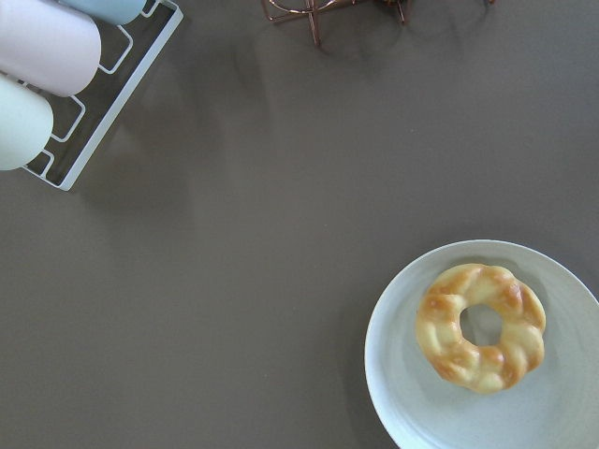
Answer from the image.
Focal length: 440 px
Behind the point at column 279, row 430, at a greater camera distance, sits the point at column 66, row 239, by 6.0 centimeters.
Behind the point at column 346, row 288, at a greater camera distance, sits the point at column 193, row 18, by 7.4 centimeters.
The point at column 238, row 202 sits 42.7 centimeters from the camera.
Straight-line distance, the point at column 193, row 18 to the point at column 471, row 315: 41.4 centimeters.
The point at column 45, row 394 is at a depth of 41.6 centimeters.
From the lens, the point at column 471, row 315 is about 37.5 centimeters away.
